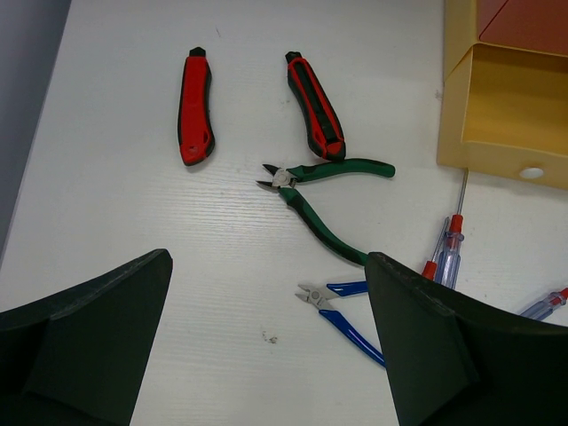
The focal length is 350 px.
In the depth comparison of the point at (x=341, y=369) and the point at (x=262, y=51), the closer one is the point at (x=341, y=369).
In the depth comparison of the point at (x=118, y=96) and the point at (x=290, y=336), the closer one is the point at (x=290, y=336).
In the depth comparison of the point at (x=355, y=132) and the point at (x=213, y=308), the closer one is the point at (x=213, y=308).
